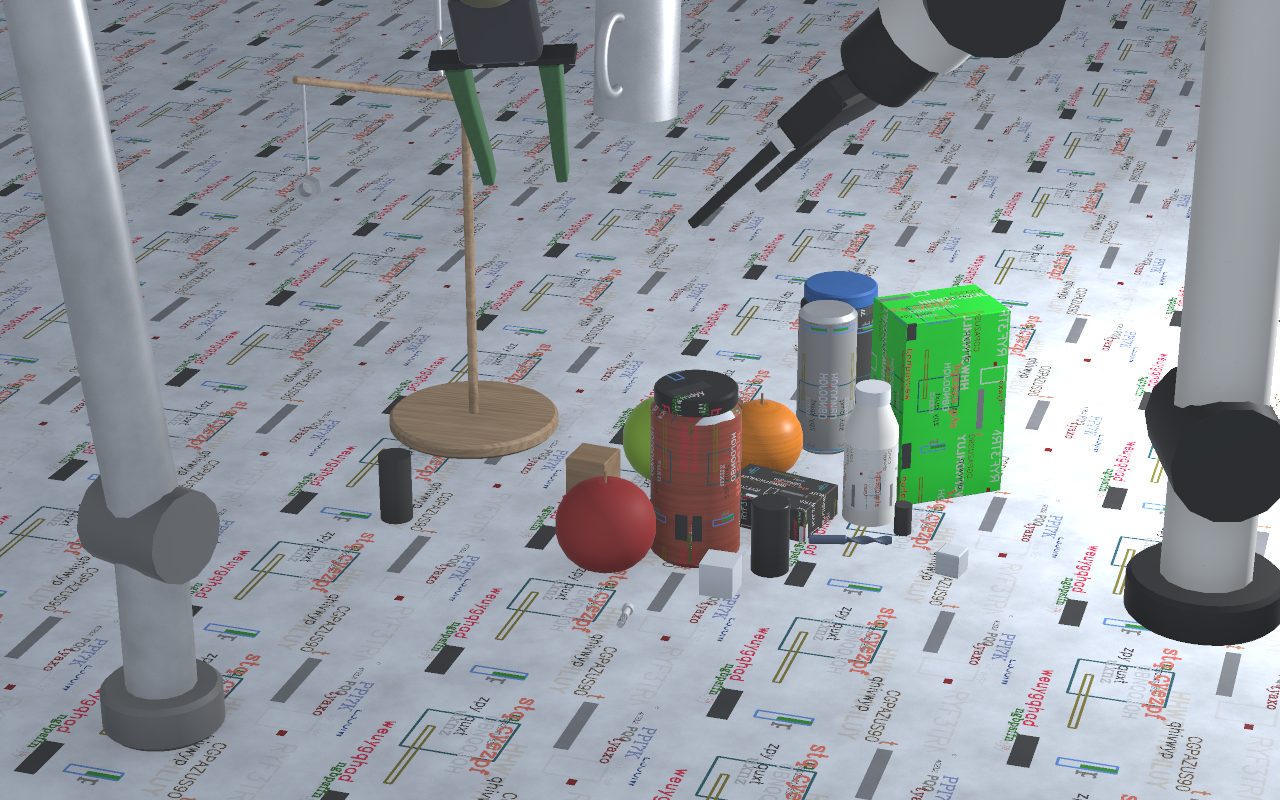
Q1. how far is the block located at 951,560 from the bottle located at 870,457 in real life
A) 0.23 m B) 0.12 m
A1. B)

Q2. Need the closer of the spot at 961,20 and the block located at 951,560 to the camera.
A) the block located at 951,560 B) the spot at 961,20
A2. B)

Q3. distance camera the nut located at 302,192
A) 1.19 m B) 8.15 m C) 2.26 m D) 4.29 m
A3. C)

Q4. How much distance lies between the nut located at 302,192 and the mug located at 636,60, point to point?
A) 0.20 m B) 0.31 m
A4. B)

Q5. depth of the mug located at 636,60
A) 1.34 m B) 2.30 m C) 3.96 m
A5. B)

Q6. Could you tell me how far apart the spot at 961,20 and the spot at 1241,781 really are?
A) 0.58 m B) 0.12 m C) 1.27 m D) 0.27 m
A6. A)

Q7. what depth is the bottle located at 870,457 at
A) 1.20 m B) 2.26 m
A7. B)

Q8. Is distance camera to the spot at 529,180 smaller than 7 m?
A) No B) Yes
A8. B)

